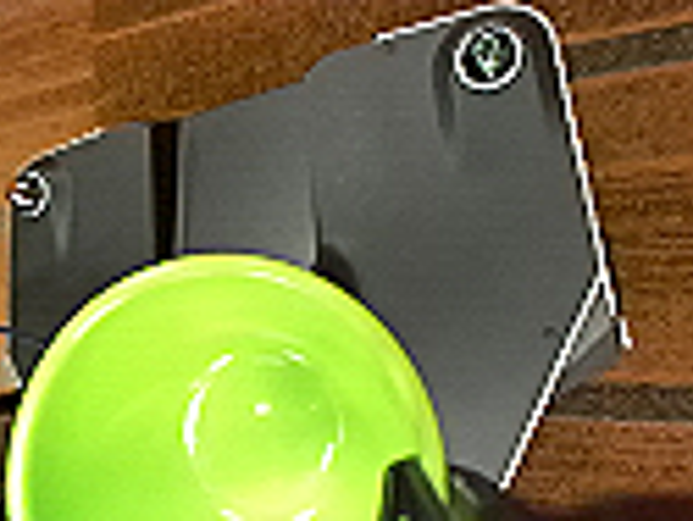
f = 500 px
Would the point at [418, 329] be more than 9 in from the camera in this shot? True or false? true
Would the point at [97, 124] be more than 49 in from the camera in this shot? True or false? false
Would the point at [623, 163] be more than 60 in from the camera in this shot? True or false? false
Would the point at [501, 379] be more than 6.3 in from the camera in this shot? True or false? true
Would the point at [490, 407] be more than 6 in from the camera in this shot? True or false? true
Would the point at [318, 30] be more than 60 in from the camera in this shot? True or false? false
